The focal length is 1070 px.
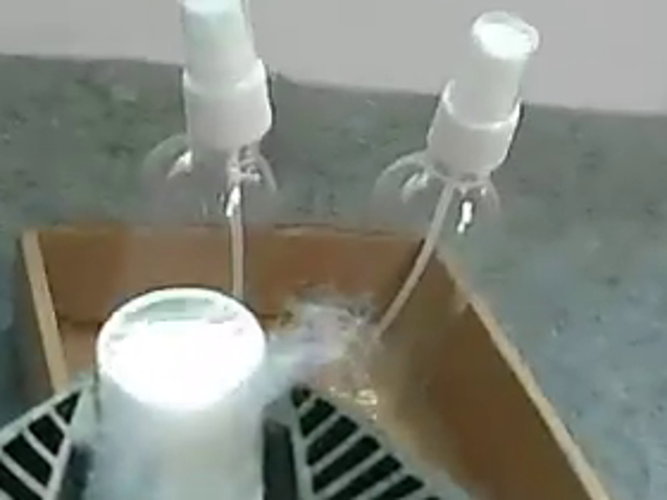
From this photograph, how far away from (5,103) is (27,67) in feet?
0.105

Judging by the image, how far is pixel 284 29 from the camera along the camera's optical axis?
0.518m

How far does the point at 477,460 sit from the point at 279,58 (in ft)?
0.797

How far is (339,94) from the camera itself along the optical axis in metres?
0.527

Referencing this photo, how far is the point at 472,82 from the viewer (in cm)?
30.2

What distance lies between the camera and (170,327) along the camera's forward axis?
0.135 m

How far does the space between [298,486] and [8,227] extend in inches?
11.34

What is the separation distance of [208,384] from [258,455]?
0.45 inches

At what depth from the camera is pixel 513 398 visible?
1.157 feet

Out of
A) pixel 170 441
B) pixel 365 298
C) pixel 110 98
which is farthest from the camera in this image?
pixel 110 98

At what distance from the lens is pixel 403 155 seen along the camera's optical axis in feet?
1.638

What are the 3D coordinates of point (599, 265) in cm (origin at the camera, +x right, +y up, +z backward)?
(10.7, -0.6, -46.1)

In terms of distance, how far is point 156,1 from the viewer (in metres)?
0.486

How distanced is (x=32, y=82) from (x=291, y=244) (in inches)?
5.98

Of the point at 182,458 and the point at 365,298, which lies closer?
the point at 182,458

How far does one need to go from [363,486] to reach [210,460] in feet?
0.073

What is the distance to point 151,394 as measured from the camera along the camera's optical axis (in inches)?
4.84

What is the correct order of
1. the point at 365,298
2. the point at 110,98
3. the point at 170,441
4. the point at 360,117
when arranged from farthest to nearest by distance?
the point at 360,117, the point at 110,98, the point at 365,298, the point at 170,441

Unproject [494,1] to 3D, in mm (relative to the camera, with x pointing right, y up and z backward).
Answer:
(77, 121, -543)

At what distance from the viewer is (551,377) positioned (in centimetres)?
39.8

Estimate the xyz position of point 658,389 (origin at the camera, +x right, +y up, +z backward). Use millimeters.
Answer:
(116, -50, -410)

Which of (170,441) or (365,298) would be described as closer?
(170,441)

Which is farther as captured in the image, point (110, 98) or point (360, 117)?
point (360, 117)
